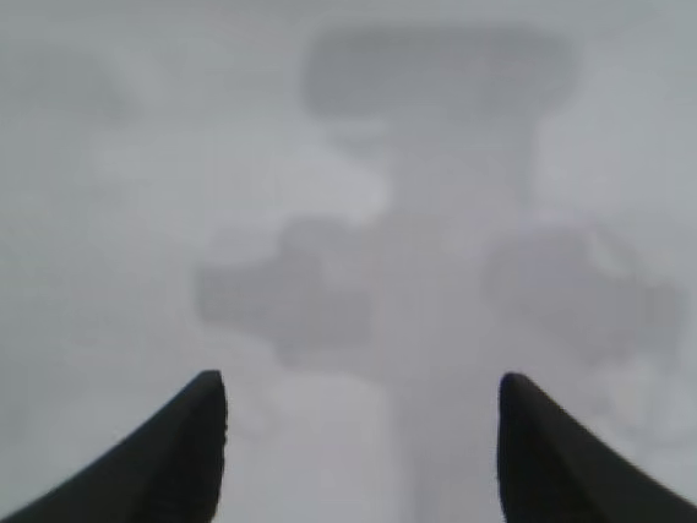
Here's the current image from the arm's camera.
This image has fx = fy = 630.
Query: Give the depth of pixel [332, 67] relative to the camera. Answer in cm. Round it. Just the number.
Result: 23
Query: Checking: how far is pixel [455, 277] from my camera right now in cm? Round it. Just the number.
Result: 23
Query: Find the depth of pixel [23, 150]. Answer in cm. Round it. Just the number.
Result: 25
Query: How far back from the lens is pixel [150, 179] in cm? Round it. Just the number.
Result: 24
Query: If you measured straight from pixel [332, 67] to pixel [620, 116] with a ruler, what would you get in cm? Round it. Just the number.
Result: 10
